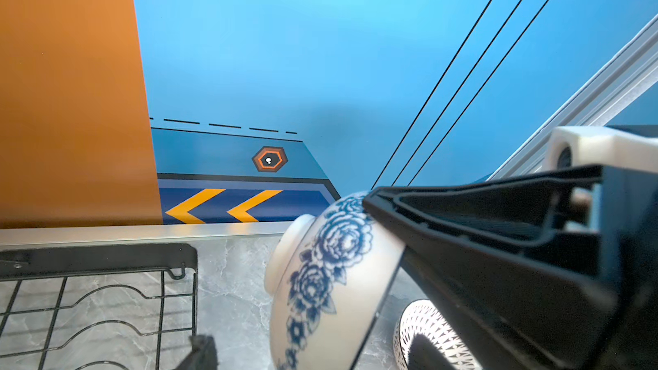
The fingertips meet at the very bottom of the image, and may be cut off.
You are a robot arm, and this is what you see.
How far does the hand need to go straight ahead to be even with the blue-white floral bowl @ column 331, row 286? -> 0.7 inches
